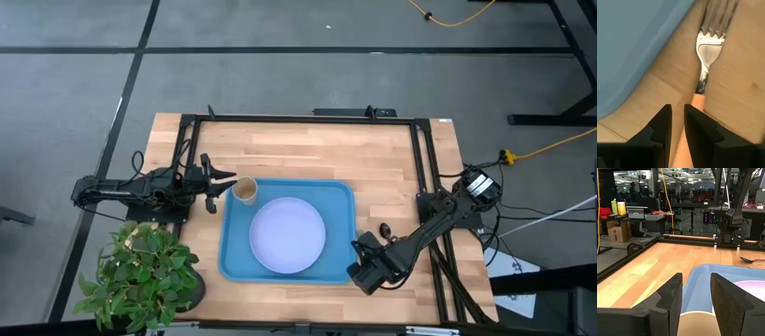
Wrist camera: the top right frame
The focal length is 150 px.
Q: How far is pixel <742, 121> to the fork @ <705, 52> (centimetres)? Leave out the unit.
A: 7.5
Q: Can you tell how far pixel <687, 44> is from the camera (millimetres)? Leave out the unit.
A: 130
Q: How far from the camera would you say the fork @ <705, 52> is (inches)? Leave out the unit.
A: 5.2
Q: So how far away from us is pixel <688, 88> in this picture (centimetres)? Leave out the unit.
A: 13.6
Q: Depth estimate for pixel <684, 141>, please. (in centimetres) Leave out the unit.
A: 13.9
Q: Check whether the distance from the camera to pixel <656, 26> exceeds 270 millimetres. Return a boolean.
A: false
